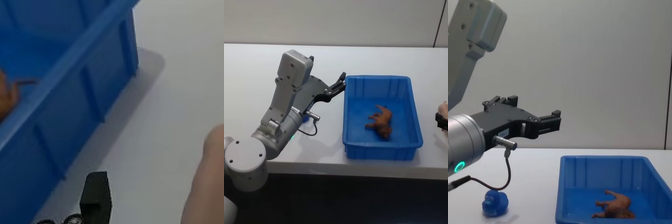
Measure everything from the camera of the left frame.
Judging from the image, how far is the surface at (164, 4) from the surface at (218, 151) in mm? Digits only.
202
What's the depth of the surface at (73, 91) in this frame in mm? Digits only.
238
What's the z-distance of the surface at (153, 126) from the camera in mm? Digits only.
275
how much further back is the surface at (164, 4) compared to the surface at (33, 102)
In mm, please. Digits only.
158
